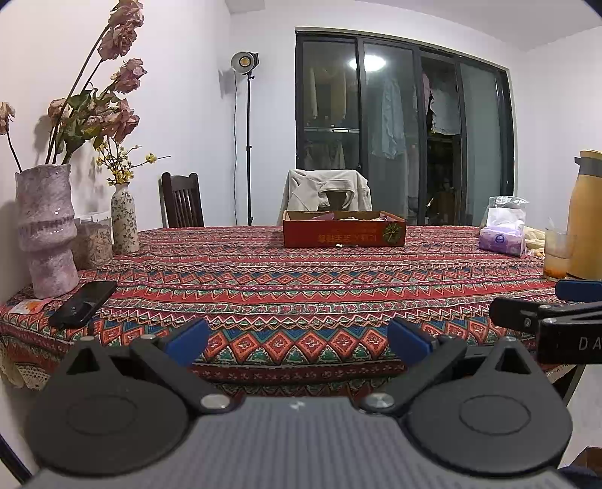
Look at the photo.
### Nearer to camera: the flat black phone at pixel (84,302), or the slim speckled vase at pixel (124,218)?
Going with the flat black phone.

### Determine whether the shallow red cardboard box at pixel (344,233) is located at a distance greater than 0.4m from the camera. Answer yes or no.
Yes.

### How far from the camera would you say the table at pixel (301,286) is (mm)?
457mm or so.

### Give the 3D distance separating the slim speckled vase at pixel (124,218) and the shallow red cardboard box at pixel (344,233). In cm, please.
About 58.1cm, straight-line.

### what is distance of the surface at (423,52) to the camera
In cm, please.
The surface at (423,52) sits about 205.3cm away.

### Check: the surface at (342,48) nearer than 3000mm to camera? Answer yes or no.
Yes.

